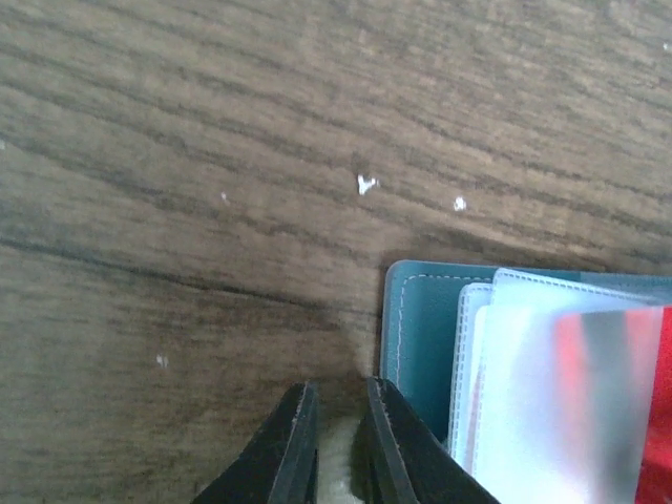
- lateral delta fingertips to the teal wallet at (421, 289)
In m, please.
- right 0.020 m
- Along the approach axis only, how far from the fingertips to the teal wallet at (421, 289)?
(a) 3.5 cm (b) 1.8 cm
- b
